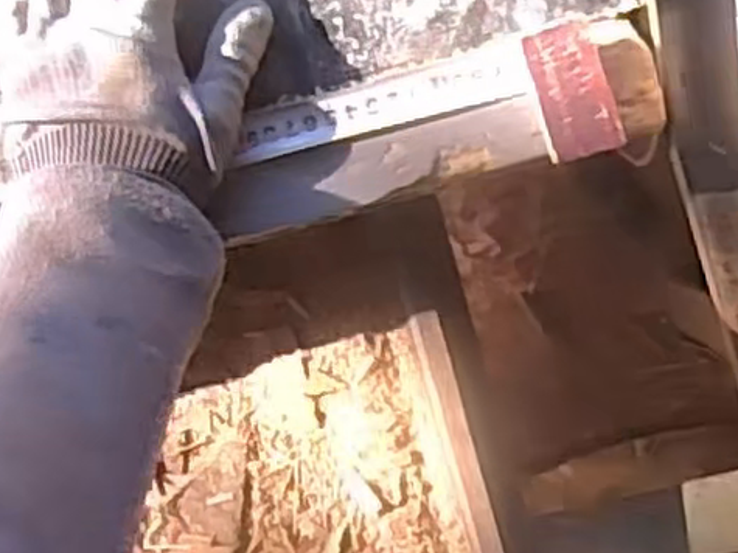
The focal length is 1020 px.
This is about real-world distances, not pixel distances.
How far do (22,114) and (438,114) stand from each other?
19.4 cm

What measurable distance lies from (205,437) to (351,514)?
9.7cm

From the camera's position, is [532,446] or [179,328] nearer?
[179,328]

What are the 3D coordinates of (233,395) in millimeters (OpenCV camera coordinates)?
(-82, 70, 611)

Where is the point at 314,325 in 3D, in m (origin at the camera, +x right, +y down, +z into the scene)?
(-0.033, 0.028, 0.597)

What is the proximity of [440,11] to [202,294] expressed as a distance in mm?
177

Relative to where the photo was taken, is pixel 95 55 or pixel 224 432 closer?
pixel 95 55

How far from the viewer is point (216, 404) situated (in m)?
0.612

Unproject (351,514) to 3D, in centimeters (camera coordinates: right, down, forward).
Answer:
(-1.2, 13.6, 60.5)

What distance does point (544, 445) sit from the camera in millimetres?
985

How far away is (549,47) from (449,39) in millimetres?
52

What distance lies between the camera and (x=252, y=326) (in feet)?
1.983

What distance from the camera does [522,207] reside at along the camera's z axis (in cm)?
93.8

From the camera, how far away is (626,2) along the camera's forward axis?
1.564 ft

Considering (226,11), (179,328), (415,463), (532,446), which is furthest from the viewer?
(532,446)

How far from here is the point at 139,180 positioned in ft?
1.432

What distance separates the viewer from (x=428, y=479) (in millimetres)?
598

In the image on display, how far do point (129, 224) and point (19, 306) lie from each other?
0.065m

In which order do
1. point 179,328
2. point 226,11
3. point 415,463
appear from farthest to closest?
1. point 415,463
2. point 226,11
3. point 179,328

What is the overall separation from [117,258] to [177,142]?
0.067 metres

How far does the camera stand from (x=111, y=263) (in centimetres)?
40.5

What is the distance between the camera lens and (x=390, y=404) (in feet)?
1.950
